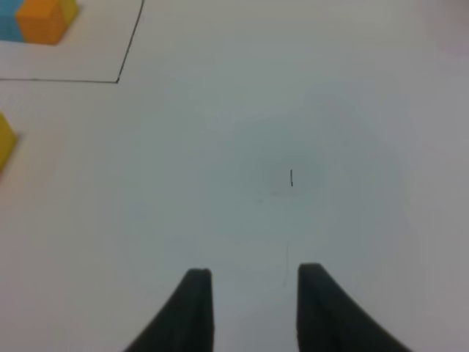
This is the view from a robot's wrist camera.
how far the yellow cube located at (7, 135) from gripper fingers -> Around 40.6 centimetres
